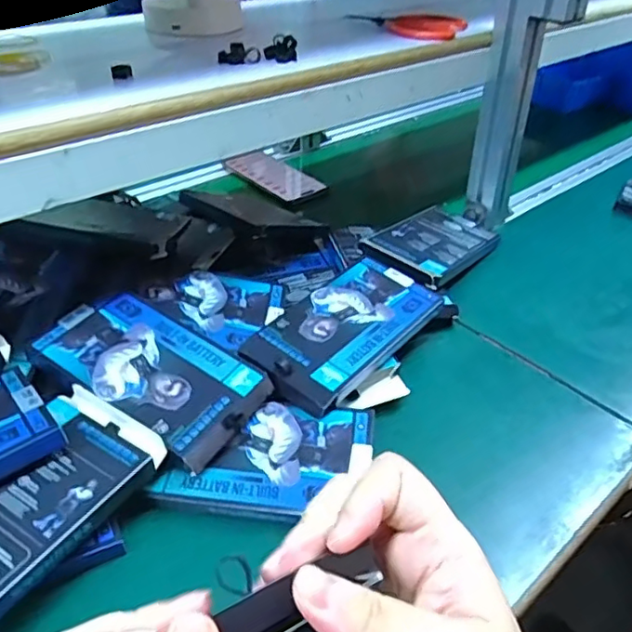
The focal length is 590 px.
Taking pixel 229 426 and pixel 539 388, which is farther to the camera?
pixel 539 388

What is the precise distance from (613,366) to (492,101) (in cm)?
32.6

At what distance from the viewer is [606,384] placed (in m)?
0.53

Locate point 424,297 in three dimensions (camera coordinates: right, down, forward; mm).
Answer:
(102, -17, 554)

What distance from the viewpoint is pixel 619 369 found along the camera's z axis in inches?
21.47

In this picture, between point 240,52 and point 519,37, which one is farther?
point 519,37

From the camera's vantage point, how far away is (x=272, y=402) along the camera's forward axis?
47.1 cm

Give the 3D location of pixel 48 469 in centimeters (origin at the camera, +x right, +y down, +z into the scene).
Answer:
(-17.5, 10.1, 38.6)

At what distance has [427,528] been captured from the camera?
21.5 cm

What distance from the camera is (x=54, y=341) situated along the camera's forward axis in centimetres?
46.4

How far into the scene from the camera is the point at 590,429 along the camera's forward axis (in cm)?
48.8

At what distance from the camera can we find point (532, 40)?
61.7cm

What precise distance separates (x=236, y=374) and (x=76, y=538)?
0.520 ft

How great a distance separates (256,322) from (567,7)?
43.4 cm

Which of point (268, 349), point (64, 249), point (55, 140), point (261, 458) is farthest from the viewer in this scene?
point (64, 249)

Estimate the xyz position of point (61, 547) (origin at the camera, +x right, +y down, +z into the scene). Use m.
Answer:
(-0.152, 0.139, 0.353)

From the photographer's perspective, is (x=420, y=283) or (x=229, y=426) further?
(x=420, y=283)

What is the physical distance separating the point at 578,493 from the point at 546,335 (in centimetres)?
18.9

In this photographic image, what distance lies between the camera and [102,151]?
404 millimetres

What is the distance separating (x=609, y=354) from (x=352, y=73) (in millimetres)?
359

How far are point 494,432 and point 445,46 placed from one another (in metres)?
0.39

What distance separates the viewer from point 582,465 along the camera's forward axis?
1.513ft

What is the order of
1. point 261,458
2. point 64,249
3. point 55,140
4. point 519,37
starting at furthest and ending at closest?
point 519,37 → point 64,249 → point 261,458 → point 55,140
